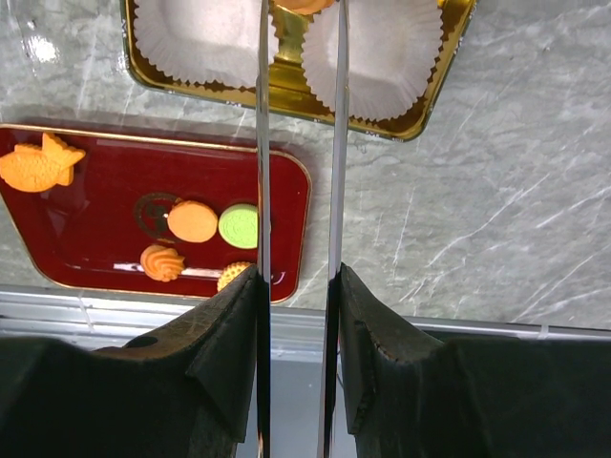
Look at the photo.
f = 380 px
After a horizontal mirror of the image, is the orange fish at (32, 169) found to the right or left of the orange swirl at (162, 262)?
right
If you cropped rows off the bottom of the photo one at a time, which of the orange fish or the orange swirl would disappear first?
the orange swirl
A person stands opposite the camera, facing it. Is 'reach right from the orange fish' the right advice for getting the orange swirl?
no
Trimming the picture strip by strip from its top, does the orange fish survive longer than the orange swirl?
no
